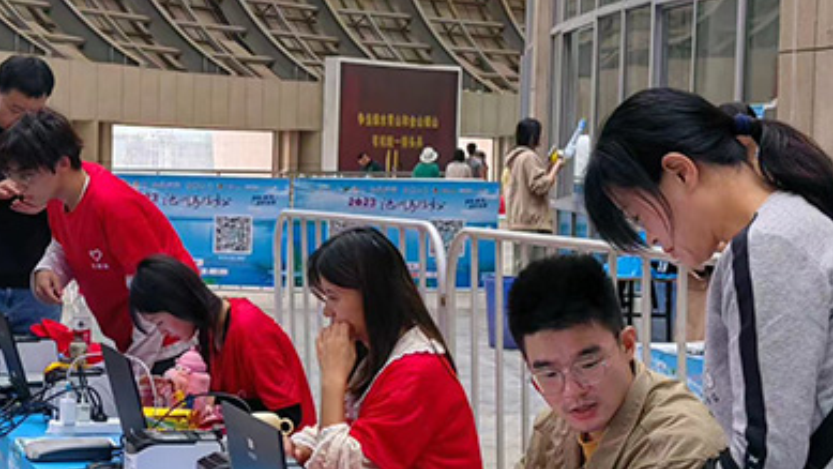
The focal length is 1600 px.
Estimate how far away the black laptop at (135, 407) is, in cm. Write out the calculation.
Opposite edges: (103, 346), (192, 443)
True span ~ 25.6 cm
Span in the image = sqrt((192 - 103)**2 + (443 - 346)**2) = 132 px
Distance from the camera = focal length * true span / span in the image = 1600 * 25.6 / 132 = 310.3 cm
